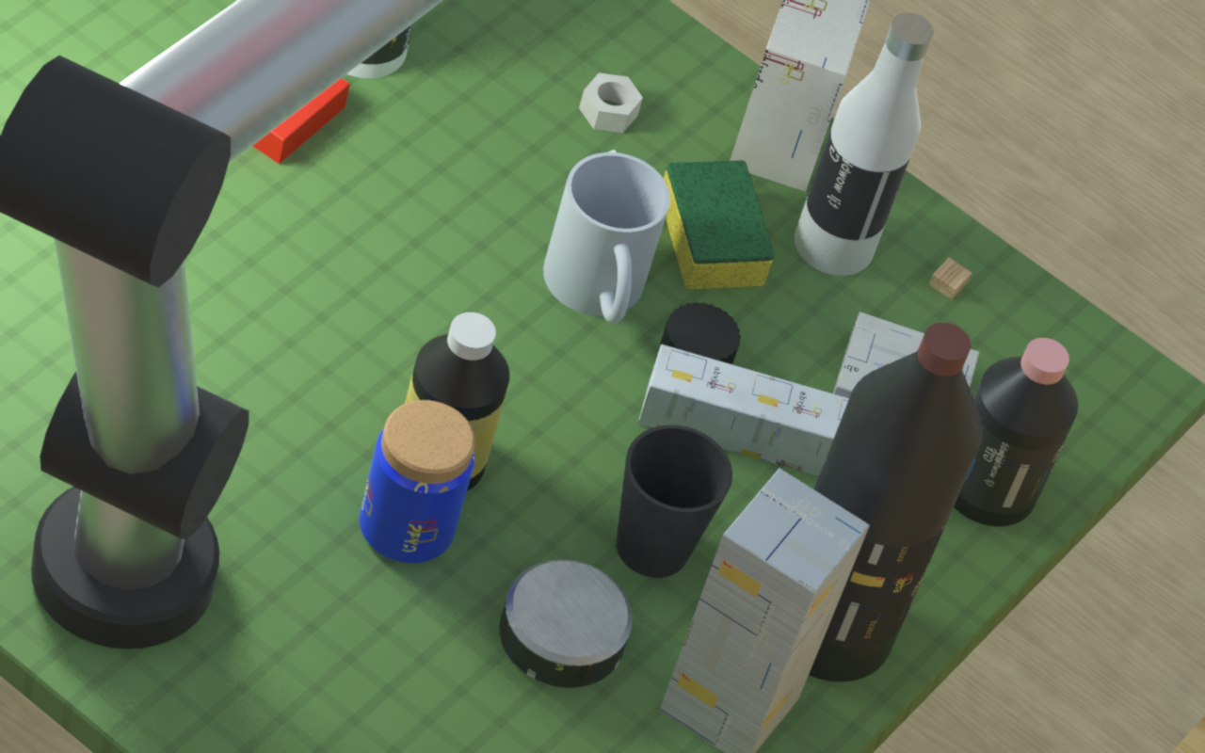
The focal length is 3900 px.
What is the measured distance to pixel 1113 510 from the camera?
382.2 cm

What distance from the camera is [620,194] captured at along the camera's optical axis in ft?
9.12

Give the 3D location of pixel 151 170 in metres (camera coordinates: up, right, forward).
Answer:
(0.108, -0.237, 2.044)

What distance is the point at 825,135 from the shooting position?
2.84 meters

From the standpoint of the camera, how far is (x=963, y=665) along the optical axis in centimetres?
366.8

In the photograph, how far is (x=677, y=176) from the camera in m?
2.83

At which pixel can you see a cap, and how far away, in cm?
(702, 331), 275.2 cm

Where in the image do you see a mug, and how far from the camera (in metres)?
[606,234], 2.711 metres

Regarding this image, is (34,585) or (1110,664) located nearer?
(34,585)

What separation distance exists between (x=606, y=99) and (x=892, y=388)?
1.819ft

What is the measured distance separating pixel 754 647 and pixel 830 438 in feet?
0.85

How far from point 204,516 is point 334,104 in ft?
1.54

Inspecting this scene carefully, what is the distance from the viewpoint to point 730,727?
2.54 m

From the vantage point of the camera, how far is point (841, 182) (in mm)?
2777

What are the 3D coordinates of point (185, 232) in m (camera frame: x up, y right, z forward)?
(0.078, -0.224, 2.096)

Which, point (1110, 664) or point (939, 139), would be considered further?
point (939, 139)

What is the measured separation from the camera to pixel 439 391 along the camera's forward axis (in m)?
2.58

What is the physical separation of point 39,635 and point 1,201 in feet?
1.70
